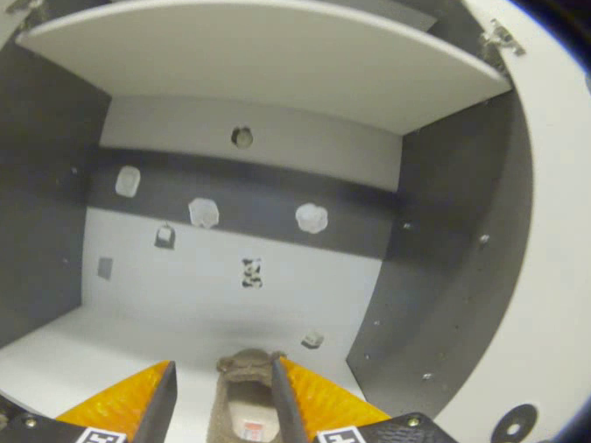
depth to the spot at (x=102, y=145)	38.9 cm
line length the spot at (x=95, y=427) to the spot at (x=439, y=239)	36.1 cm
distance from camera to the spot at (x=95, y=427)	5.3 cm
